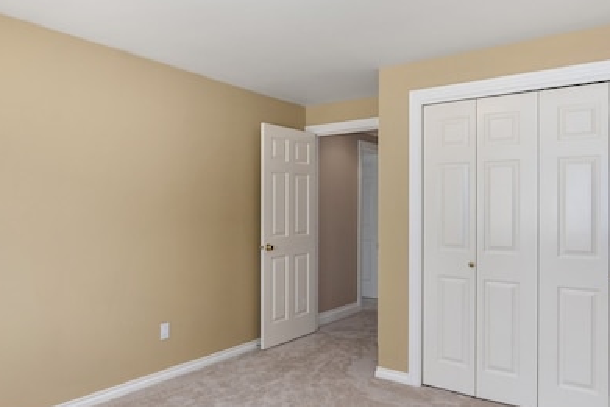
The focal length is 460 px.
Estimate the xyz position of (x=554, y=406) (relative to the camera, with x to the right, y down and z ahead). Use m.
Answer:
(1.53, 1.24, 2.75)

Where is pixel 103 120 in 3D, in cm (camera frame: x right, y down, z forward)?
(-135, -55, 311)

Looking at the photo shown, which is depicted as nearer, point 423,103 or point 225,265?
point 423,103

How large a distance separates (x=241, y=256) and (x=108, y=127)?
160 cm

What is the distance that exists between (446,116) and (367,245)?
132 inches

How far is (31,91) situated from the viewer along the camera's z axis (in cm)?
274

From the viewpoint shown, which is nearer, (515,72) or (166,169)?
(515,72)

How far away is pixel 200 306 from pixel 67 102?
1.81 m

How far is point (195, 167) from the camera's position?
3.73m

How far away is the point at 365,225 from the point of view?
6325 millimetres

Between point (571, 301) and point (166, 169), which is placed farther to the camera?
point (166, 169)

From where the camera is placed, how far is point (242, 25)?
8.87 feet

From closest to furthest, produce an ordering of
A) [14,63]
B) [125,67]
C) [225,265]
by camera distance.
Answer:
[14,63] < [125,67] < [225,265]

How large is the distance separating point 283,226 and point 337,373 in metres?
1.42

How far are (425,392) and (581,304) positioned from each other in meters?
1.17

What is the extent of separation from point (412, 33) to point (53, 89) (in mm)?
2218

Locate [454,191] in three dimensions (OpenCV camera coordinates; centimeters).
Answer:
(104, -9, 314)

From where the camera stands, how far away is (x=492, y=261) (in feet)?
9.84

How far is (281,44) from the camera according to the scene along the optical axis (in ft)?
9.83

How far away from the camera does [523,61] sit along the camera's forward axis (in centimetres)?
288

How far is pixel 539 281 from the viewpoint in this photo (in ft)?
9.25

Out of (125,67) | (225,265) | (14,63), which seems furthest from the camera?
(225,265)

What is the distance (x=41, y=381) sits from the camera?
2771 mm
